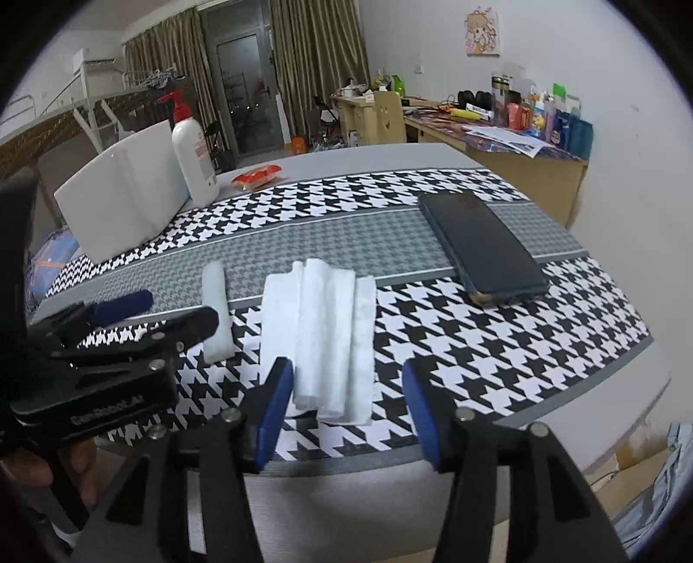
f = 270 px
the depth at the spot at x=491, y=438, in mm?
Somewhere near 62 millimetres.
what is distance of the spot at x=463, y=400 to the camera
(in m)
The depth is 0.131 metres.
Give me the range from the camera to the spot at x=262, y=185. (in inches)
Its depth is about 15.0 inches.
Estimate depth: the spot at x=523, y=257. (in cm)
Approximately 19.0 centimetres.
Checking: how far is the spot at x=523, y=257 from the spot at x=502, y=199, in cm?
Straight line: 14.9 centimetres.
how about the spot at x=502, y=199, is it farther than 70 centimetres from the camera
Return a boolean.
false
